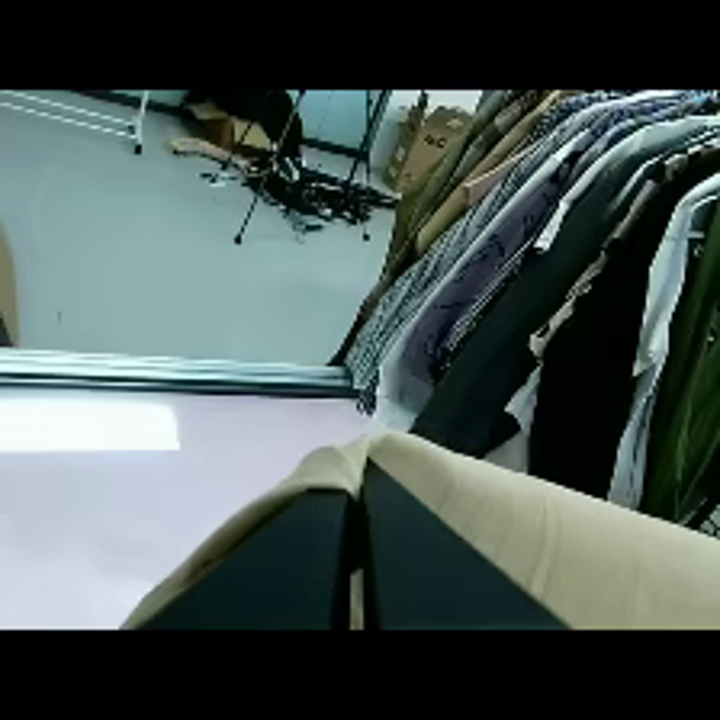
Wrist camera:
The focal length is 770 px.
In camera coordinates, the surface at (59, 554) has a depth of 86.6 centimetres.
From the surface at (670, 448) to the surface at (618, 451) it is 6.5 centimetres.
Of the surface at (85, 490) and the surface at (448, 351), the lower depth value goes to the surface at (85, 490).
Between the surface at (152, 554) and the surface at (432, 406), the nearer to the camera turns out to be the surface at (152, 554).
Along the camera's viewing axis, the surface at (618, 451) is 105.4 centimetres out.
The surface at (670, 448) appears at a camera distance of 102.8 centimetres.
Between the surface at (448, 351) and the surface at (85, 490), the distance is 56.3 centimetres.
